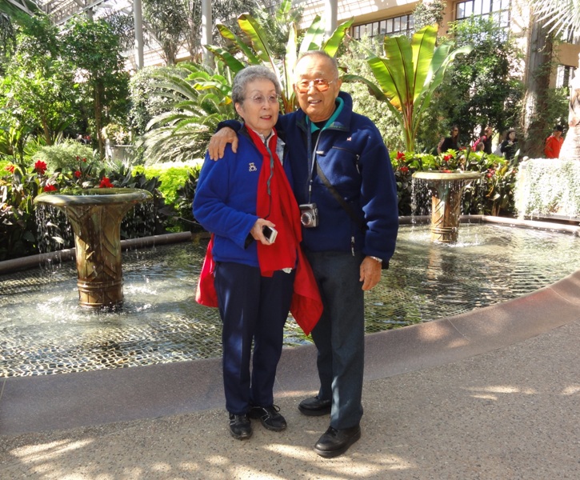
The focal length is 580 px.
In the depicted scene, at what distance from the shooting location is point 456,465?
2395 millimetres

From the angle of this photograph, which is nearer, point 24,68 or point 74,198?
point 74,198

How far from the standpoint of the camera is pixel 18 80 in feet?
53.3

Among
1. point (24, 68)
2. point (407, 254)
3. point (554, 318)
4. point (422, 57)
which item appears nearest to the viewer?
point (554, 318)

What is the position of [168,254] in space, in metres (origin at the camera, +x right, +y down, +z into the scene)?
(-1.49, 0.18, 7.05)

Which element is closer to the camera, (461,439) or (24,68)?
(461,439)

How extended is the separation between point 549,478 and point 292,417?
1176 millimetres

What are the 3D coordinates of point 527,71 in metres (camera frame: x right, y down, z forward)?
(8.24, -5.84, 19.97)

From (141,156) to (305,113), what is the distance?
16625 millimetres

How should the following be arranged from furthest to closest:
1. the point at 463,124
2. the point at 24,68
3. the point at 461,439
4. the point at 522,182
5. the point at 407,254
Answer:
the point at 463,124, the point at 24,68, the point at 522,182, the point at 407,254, the point at 461,439

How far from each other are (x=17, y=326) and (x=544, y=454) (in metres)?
3.65

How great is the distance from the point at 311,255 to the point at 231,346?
563mm

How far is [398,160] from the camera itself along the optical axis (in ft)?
35.2

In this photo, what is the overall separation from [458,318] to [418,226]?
5.74m

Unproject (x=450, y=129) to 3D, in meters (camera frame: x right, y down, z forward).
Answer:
(5.29, -3.64, 18.94)

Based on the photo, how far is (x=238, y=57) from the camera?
3400 cm

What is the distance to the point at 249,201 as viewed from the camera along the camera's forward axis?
8.43 ft

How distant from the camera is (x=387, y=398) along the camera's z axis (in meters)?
3.04

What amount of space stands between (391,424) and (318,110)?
1.52 meters

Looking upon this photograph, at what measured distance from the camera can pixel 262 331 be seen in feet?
9.00

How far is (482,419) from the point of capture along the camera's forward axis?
9.14 ft

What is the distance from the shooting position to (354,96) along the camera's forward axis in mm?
18297

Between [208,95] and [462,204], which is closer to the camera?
[462,204]
